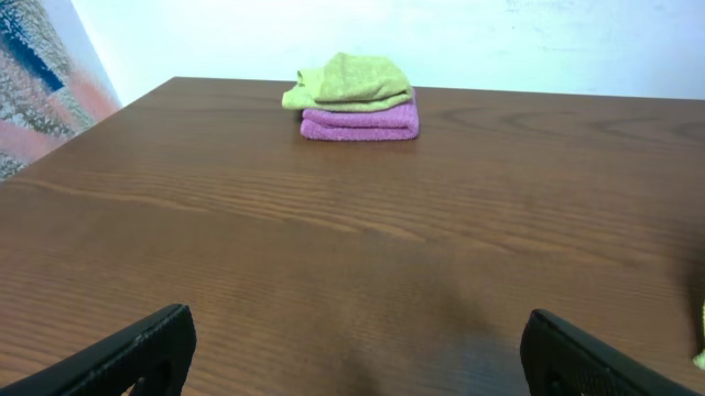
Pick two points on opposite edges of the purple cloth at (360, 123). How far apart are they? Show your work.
Real span ~ 14.8 cm
Edges: (300, 130), (418, 118)
Apparent span = sqrt((418 - 300)**2 + (130 - 118)**2) = 119 px
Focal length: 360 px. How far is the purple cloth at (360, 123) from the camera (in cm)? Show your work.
Distance from the camera = focal length * real span / apparent span = 360 * 14.8 / 119 = 44.8 cm
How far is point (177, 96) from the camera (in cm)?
61.1
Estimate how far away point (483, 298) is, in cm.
27.1
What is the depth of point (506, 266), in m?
0.293
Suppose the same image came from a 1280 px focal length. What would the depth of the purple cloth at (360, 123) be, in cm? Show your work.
Distance from the camera = focal length * real span / apparent span = 1280 * 14.8 / 119 = 159.2 cm
